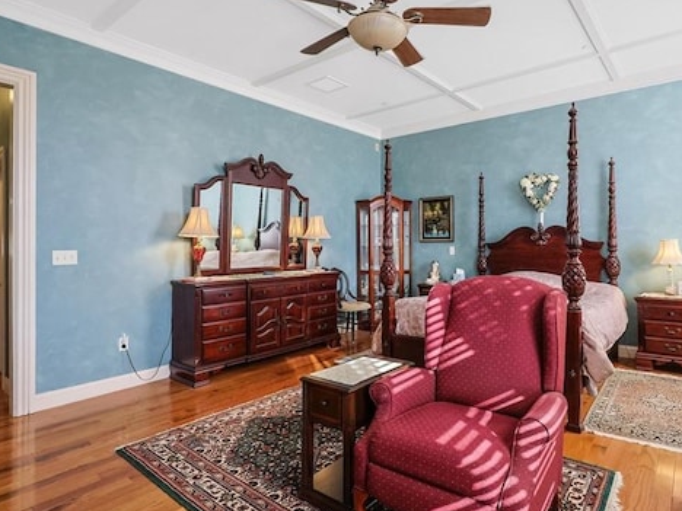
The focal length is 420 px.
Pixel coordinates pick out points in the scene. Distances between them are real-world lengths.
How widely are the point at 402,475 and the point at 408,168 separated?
5.30m

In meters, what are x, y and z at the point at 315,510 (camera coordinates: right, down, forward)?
(-0.11, 1.22, 2.01)

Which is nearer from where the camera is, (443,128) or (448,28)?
(448,28)

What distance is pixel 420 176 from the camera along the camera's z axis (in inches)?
246

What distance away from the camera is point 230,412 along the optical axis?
3251mm

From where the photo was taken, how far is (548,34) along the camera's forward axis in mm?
3404

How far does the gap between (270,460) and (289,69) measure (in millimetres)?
3613

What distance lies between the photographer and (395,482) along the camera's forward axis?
1.65m

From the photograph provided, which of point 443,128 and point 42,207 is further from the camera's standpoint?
point 443,128

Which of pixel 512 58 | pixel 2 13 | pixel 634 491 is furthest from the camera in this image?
pixel 512 58

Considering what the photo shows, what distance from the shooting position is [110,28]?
144 inches

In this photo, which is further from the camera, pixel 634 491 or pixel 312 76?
pixel 312 76

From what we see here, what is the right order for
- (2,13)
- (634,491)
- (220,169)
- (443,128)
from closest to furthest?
(634,491)
(2,13)
(220,169)
(443,128)

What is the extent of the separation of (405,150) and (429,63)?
7.77ft

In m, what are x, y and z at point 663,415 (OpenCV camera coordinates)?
(2.35, 1.17, 2.82)

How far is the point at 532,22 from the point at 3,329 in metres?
5.48

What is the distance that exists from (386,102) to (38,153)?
362cm

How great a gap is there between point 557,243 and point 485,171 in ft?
4.54

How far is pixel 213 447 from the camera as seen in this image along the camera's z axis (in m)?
2.70

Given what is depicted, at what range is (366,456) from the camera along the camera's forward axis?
1755 millimetres

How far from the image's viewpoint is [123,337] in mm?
3952

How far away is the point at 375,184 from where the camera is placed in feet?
21.9

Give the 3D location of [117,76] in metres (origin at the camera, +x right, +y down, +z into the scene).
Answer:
(-1.93, -1.56, 3.88)
